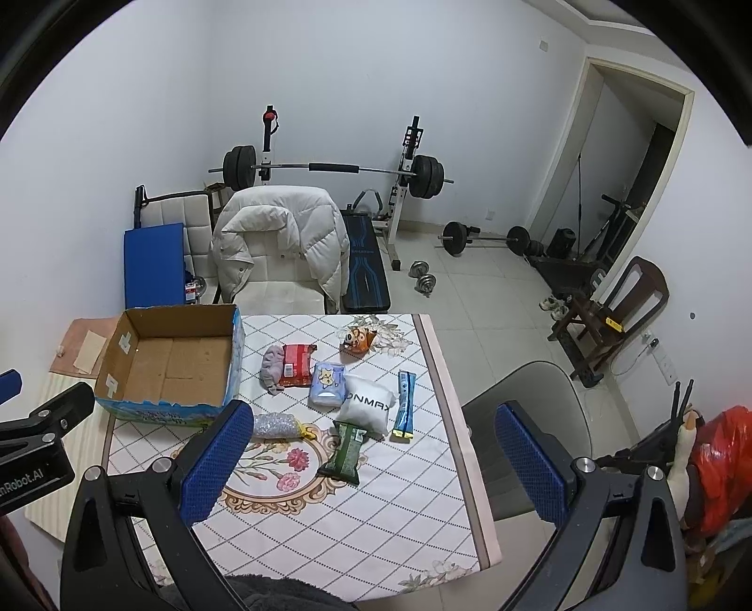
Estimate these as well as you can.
After rotating the image 360 degrees, is the grey chair at <548, 398> on the left or right of the grey plush at <273, 369>? Right.
If one arm comes in from the left edge of the photo and another from the right, which arm is farther from the grey chair at <548, 398>, left or right? Left.
